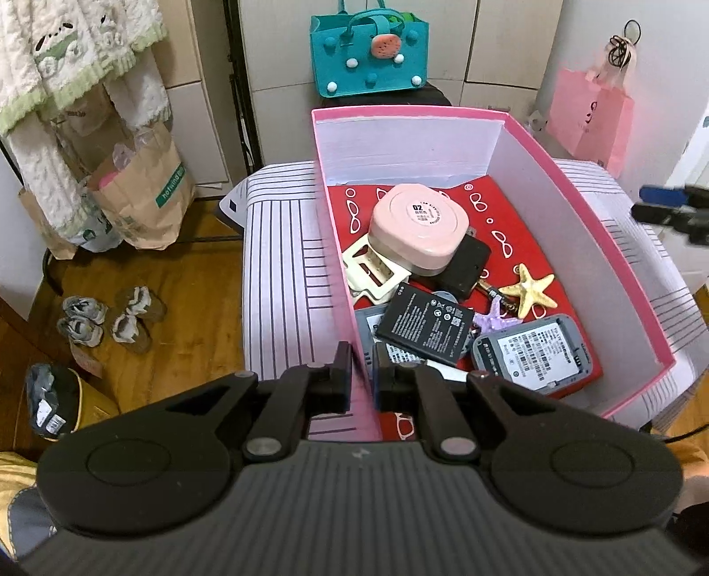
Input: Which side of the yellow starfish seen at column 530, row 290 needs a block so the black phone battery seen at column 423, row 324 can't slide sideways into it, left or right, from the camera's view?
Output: left
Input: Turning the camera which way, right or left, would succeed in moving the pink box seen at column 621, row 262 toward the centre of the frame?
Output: right
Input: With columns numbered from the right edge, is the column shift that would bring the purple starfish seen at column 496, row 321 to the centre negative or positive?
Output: positive
